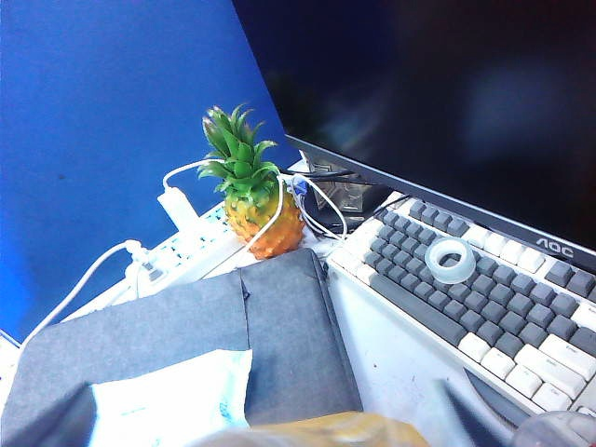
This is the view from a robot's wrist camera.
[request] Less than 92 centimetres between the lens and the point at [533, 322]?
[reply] Yes
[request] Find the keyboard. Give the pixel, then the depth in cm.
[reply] [475, 298], 41.3 centimetres
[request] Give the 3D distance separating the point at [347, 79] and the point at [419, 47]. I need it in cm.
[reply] 8.3 centimetres
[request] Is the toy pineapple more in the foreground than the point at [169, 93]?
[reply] Yes
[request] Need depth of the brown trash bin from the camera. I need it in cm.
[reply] No brown trash bin in this image
